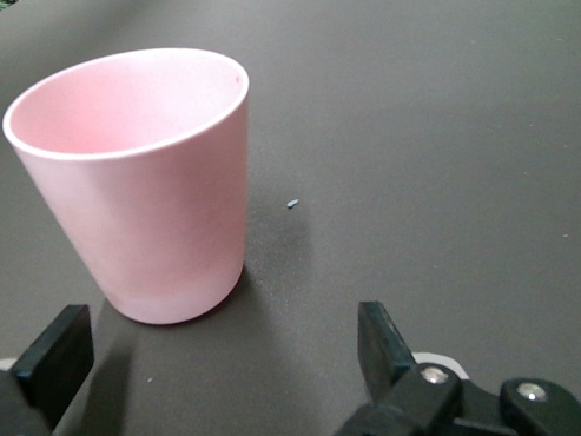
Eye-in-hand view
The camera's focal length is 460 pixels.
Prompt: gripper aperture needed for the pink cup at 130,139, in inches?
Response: roughly 2.5 inches

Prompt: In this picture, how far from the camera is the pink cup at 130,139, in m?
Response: It's about 0.185 metres away.

